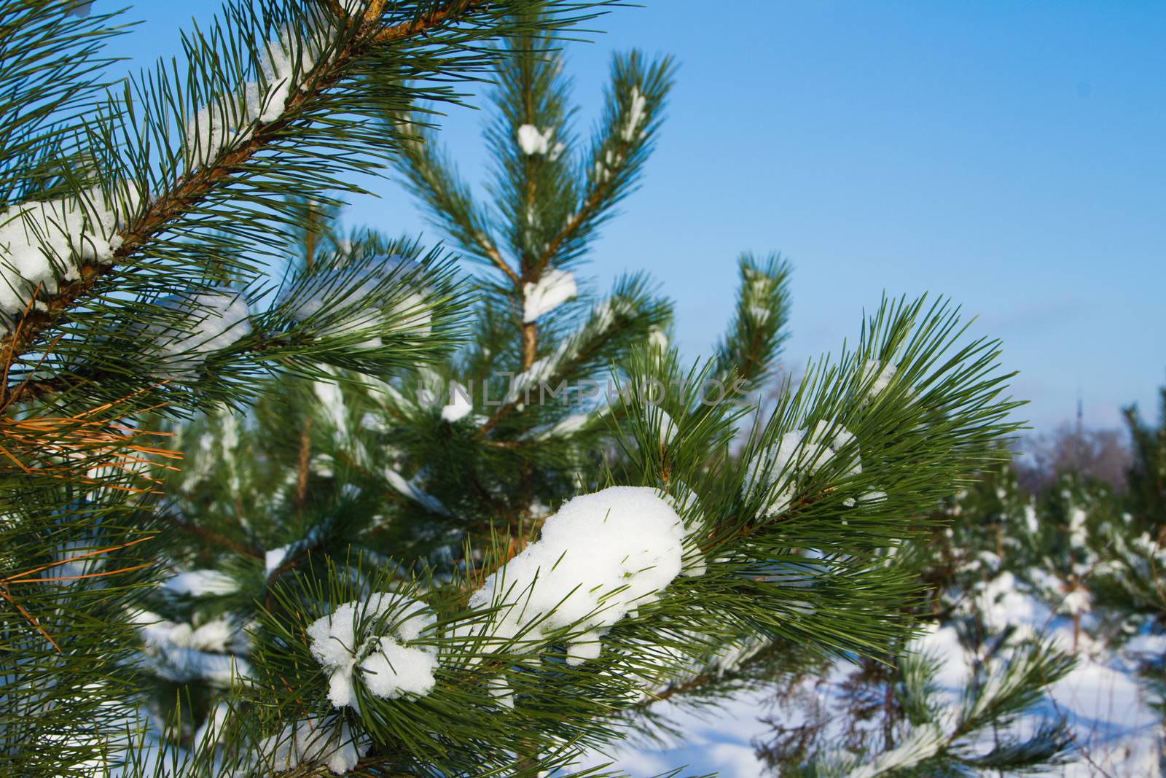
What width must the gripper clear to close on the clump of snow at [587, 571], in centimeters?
8.0 centimeters
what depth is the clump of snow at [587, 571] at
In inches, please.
23.1 inches
